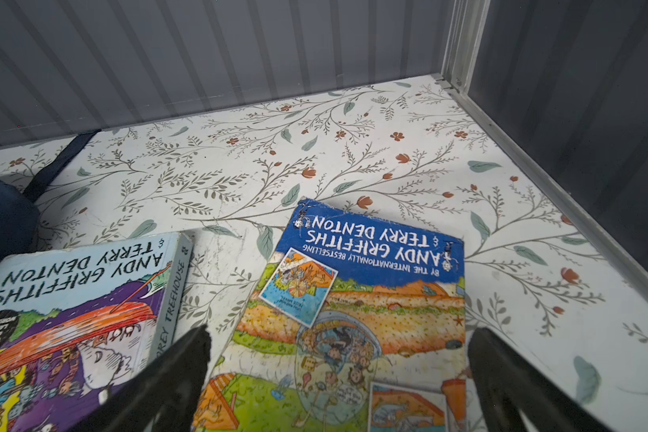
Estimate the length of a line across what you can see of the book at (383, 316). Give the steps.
Physical size ≈ 13.6 cm
Opposite edges: (240, 316), (464, 316)
Size in pixels = 464 − 240 = 224 px
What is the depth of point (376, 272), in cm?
18.4
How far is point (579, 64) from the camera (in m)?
0.266
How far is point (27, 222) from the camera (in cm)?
24.1
